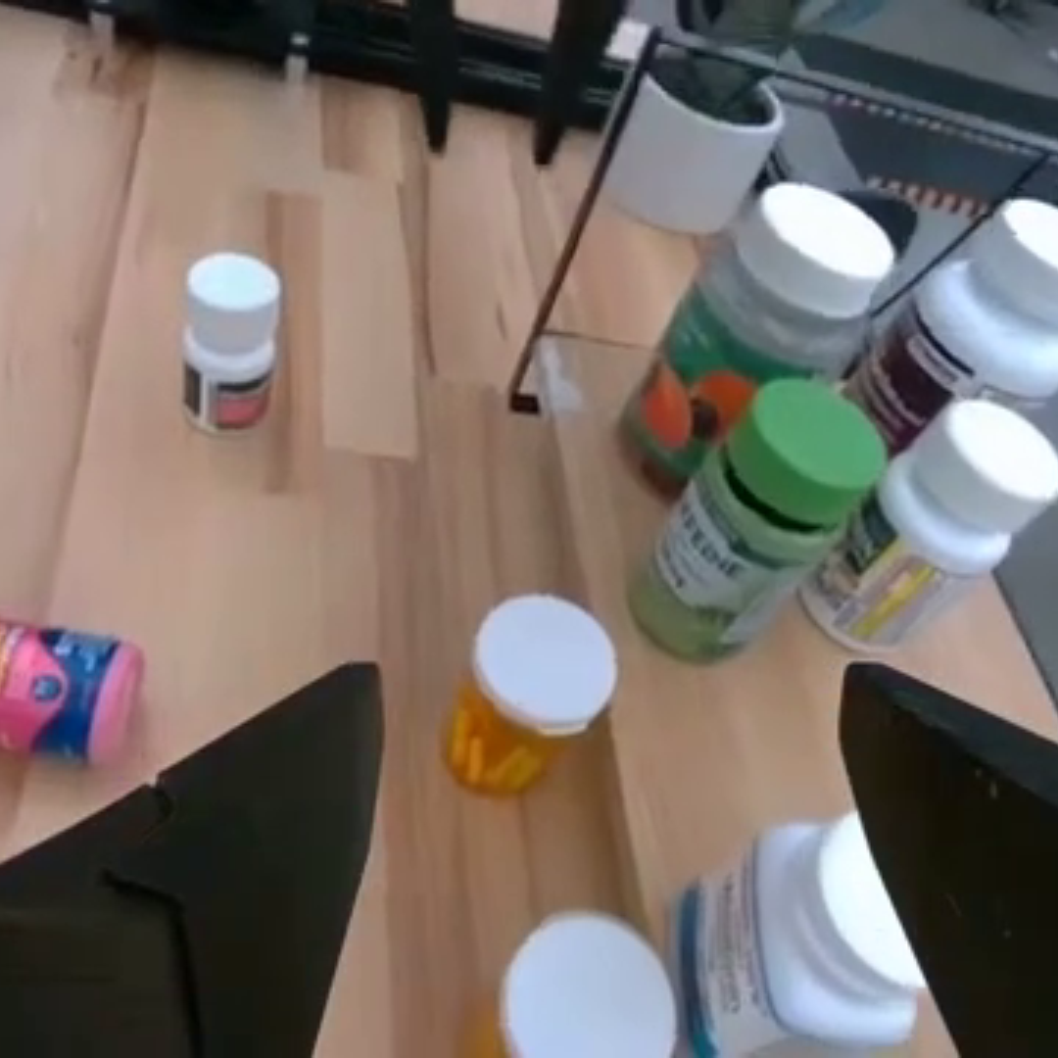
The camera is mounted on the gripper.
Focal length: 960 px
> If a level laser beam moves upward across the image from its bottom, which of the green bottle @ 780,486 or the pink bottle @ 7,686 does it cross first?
the pink bottle
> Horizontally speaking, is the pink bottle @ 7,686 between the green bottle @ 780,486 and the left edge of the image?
yes
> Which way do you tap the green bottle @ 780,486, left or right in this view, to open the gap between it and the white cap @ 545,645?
right
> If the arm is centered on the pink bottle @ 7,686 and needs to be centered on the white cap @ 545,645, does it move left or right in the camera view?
right
